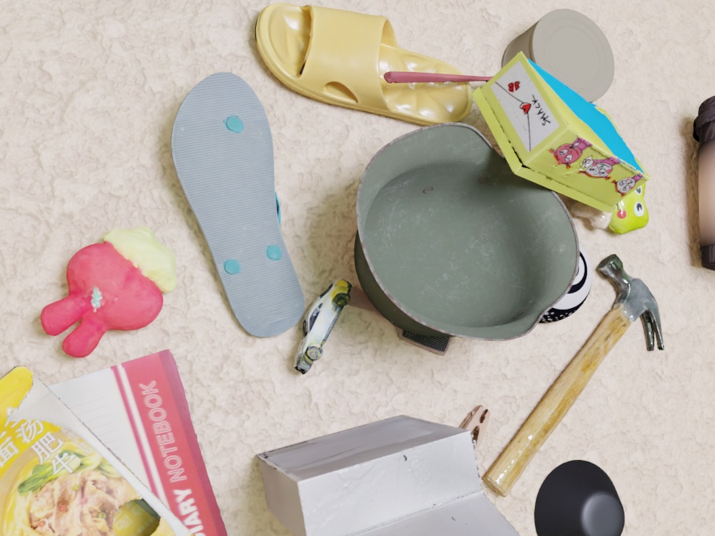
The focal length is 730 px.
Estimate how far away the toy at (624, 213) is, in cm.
96.1
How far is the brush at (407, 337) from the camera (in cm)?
81.8
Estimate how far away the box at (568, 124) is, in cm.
84.4
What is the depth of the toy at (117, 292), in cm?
68.0
